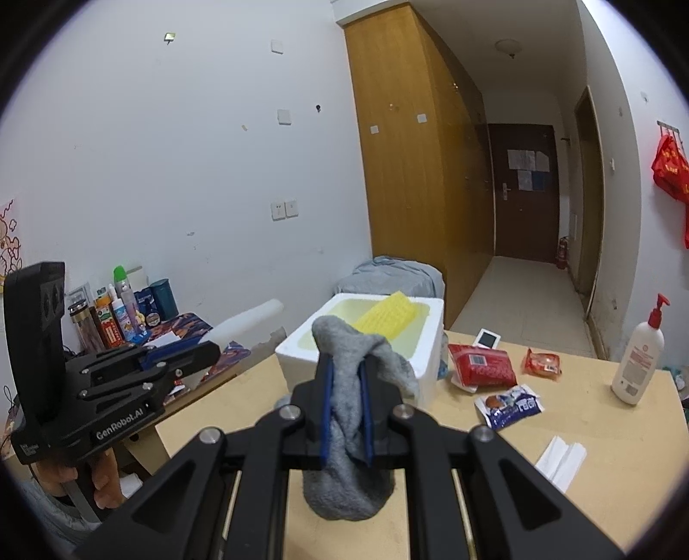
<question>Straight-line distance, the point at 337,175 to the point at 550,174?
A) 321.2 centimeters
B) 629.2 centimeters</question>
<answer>A)</answer>
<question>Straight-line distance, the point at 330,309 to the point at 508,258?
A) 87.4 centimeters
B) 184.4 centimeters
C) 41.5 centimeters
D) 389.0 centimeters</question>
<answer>D)</answer>
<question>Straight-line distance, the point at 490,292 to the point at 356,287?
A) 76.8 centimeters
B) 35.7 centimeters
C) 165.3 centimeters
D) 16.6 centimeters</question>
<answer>C)</answer>
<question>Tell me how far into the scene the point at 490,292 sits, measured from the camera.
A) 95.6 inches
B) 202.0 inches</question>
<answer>A)</answer>
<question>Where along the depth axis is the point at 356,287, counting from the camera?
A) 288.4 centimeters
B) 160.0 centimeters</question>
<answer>B)</answer>
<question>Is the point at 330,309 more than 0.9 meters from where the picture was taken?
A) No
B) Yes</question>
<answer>A)</answer>
